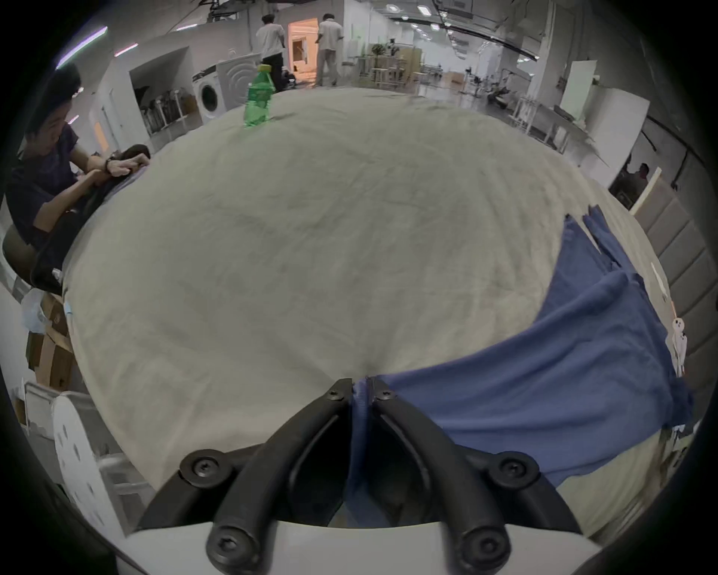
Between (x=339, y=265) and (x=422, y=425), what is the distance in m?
0.117

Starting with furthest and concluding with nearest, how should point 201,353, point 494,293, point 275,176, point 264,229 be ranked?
point 275,176 → point 264,229 → point 494,293 → point 201,353

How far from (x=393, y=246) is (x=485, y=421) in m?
0.146

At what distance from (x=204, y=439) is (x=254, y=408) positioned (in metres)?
0.045

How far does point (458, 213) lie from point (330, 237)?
5.13 inches

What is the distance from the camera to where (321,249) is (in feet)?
0.530

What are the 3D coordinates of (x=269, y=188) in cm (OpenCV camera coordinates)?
(-10.0, -11.1, 20.7)

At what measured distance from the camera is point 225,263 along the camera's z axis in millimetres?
153

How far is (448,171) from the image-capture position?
239 mm

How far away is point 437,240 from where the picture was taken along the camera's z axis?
0.559 feet

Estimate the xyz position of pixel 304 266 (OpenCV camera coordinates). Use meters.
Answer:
(-0.040, -0.016, 0.152)

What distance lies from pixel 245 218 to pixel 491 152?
1.449 feet

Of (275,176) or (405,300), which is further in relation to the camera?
(275,176)

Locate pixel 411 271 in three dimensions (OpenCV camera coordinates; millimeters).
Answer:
(38, -12, 153)

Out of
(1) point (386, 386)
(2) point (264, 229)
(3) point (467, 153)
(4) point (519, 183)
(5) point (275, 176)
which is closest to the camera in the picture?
(1) point (386, 386)

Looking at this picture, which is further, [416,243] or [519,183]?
[519,183]

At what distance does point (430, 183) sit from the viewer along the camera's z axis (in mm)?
219

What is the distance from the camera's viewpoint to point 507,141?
1.278 ft

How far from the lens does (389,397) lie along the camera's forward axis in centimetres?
8.3

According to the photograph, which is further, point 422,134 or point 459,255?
point 422,134

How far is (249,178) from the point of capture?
0.221 meters

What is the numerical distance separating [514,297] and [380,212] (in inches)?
5.44

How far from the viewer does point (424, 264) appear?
0.157 m
